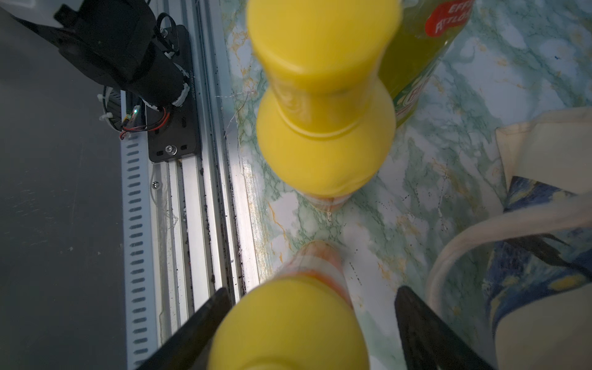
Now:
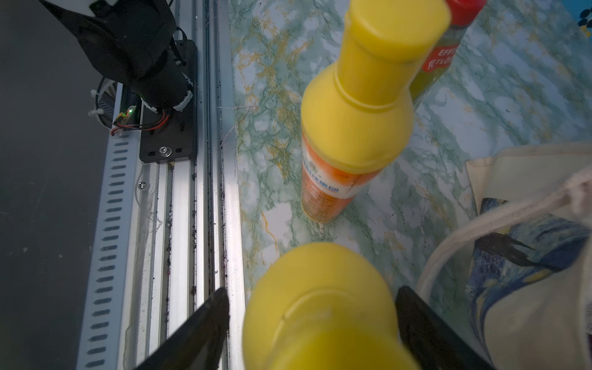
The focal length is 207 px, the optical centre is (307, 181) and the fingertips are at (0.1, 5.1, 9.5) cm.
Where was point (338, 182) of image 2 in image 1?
[318, 199]
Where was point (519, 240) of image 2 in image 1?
[550, 233]
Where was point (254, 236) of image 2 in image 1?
[262, 227]
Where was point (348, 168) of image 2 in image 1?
[319, 195]
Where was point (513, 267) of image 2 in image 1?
[540, 265]
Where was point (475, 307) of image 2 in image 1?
[489, 309]
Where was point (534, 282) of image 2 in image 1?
[562, 291]
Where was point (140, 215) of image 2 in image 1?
[157, 214]
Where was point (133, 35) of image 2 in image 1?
[107, 39]
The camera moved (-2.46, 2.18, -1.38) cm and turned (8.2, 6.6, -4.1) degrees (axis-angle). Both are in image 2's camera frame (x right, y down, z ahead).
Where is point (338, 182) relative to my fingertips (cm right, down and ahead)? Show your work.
In image 1: (318, 199)
Lens distortion: small
Corrected for the turn = (318, 199) rotated by (-8.2, -6.6, 4.1) degrees = (292, 229)
Parallax in y = 229 − 182 = 47 px
Pixels from centre = 229 − 181 = 48 px
Depth = (focal length × move down − pixels from centre × move ahead) / parallax = (207 × 2.18 − 48 × (-1.38)) / 47 = (451.26 − (-66.24)) / 47 = 517.5 / 47 = 11.0 cm
Right of the camera = (x − centre x) × depth / focal length = (338 − 307) × 11.0 / 207 = 1.6 cm
Down from the camera = (y − centre y) × depth / focal length = (182 − 181) × 11.0 / 207 = 0.1 cm
From the fingertips = (right, down, depth) − fingertips = (1.6, 0.1, 11.0) − (0.1, 5.1, 9.5) = (1.5, -5.0, 1.5) cm
If I closed now, would that point be between the fingertips? no
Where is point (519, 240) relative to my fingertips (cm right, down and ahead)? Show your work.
In image 1: (550, 233)
Lens distortion: small
Corrected for the turn = (550, 233) rotated by (-8.2, -6.6, 4.1) degrees = (505, 273)
Parallax in y = 273 − 240 = 33 px
Pixels from centre = 273 − 181 = 92 px
Depth = (focal length × move down − pixels from centre × move ahead) / parallax = (207 × 2.18 − 92 × (-1.38)) / 33 = (451.26 − (-126.96)) / 33 = 578.22 / 33 = 17.5 cm
Right of the camera ≈ 17.9 cm
Down from the camera ≈ 4.8 cm
From the fingertips = (right, down, depth) − fingertips = (17.9, 4.8, 17.5) − (0.1, 5.1, 9.5) = (17.8, -0.3, 8.0) cm
If I closed now, would that point be between the fingertips? no
